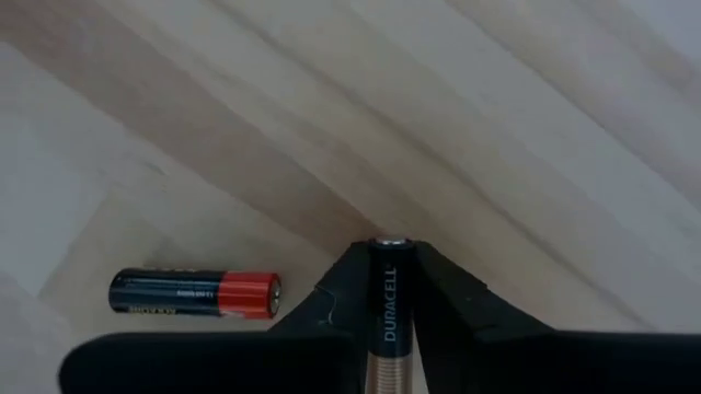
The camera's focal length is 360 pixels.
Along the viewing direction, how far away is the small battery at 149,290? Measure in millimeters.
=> Roughly 102 millimeters from the viewpoint.
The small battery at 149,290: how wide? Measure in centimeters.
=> Somewhere near 1.2 centimeters.
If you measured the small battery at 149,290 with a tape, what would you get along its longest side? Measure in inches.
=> Looks like 2.0 inches.
